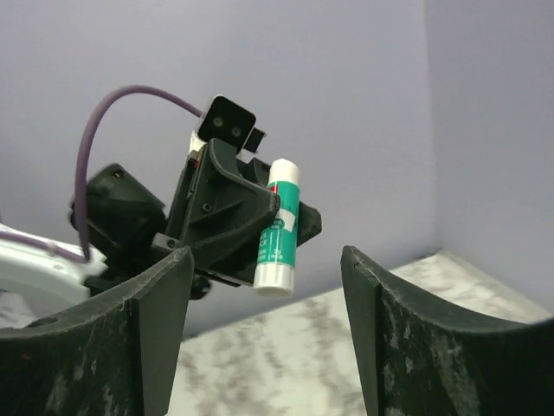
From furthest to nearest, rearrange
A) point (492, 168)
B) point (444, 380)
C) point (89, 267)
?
point (492, 168)
point (89, 267)
point (444, 380)

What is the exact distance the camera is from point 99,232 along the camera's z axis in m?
0.290

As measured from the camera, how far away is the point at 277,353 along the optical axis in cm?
67.6

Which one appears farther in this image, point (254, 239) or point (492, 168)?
point (492, 168)

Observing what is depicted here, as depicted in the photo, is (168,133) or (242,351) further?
(242,351)

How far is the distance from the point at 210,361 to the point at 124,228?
50.0cm

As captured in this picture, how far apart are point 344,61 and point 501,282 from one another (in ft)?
1.891

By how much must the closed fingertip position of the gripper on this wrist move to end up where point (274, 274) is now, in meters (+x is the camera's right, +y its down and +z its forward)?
(0.004, 0.010, 0.007)

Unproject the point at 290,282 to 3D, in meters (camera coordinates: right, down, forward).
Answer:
(0.005, 0.033, 0.158)

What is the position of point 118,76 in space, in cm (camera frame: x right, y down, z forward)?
(-28.4, -23.5, 59.2)

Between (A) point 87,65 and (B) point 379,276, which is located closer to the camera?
(B) point 379,276

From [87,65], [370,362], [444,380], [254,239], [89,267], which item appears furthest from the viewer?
[87,65]

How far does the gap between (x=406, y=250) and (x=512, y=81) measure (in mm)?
467

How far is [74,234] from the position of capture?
0.664 meters

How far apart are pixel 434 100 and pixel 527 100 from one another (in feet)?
0.746

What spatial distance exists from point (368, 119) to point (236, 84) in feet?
0.970

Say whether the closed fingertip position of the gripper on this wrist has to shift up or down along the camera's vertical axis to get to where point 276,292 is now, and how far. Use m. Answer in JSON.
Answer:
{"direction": "down", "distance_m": 0.018}

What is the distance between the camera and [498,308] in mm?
665

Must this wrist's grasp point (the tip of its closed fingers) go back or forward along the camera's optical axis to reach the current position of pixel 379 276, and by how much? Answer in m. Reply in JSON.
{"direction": "back", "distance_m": 0.043}

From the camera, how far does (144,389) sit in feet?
0.311

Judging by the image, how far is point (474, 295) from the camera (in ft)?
2.326

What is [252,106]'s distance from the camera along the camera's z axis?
670 mm

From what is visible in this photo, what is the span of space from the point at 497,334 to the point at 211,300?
0.808 m

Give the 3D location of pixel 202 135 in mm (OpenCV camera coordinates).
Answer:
(-64, -63, 285)

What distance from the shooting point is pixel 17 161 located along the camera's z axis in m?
0.603

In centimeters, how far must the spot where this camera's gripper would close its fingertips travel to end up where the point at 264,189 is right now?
4.2

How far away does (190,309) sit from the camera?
2.617 ft
